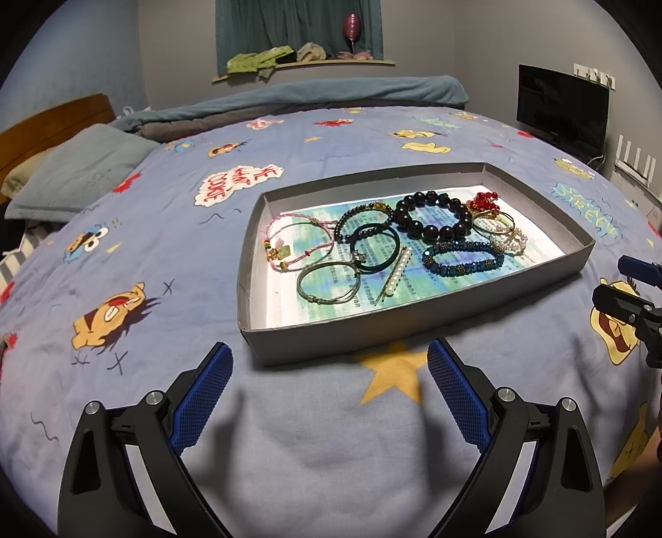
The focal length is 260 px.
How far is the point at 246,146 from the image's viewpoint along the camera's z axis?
57.0 cm

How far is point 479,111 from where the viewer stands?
1585 mm

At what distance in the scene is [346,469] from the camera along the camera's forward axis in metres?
0.102

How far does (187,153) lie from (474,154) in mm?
761

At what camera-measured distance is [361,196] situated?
0.281m

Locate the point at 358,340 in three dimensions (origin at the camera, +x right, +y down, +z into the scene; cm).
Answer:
(1.5, 3.7, 13.6)

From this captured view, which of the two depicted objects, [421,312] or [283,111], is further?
[283,111]

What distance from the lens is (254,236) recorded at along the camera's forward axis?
212 mm

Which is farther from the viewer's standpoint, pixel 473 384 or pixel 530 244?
pixel 530 244

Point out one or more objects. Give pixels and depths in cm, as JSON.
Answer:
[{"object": "shallow grey cardboard tray", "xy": [414, 319], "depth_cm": 13.3}]

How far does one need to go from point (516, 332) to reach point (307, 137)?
60.4cm

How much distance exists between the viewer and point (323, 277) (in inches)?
7.65

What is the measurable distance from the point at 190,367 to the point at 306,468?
0.310 ft

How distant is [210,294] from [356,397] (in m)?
0.140

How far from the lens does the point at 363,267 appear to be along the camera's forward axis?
0.641 feet

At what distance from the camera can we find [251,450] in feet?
0.351

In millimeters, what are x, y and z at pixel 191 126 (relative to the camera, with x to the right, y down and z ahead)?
(-624, -657, 874)

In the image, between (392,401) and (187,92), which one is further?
(187,92)
